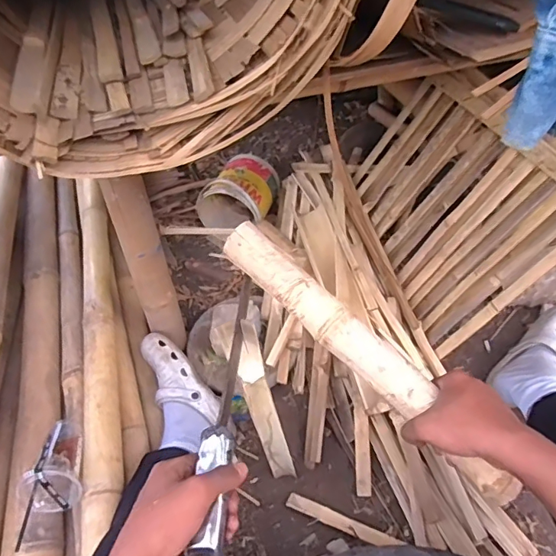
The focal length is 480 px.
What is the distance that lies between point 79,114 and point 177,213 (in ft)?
2.842

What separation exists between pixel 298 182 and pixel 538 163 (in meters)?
0.581

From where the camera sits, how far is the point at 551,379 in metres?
0.864

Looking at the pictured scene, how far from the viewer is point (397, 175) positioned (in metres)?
1.129

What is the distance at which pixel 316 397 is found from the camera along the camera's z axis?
1.005m

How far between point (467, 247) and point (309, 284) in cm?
54.5

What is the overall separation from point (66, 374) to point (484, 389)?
766 mm

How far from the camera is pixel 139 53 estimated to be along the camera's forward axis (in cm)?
63.6

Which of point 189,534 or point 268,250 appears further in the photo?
point 268,250

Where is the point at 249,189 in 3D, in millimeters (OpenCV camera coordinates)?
(-75, -232, 1264)

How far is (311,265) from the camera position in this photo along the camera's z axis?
105.6 cm

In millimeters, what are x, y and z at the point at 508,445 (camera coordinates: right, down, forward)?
(204, 148, 426)

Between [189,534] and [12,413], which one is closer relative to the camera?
[189,534]

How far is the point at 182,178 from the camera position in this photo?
1.476 metres

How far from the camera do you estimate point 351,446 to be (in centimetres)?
94.1

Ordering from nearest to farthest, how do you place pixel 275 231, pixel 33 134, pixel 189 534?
pixel 189 534
pixel 33 134
pixel 275 231

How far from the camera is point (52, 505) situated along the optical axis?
0.747 metres

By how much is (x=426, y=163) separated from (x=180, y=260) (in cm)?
68.6

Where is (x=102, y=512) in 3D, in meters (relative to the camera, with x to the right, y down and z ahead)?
(-0.264, 0.353, 0.725)

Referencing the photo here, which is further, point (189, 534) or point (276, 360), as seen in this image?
point (276, 360)

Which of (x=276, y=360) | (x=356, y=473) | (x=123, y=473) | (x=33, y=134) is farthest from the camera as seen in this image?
(x=276, y=360)

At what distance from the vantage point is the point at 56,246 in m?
1.167

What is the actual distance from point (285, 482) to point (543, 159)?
2.470ft
